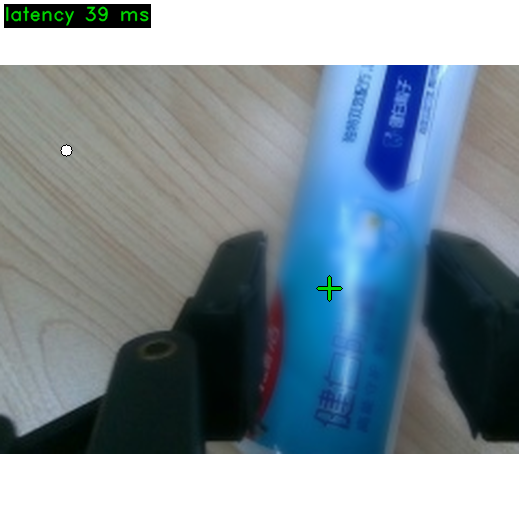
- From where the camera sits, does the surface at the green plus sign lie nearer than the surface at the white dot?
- Yes
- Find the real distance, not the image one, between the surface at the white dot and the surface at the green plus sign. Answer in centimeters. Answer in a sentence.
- The Euclidean distance from the surface at the white dot to the surface at the green plus sign measures 11.4 cm.
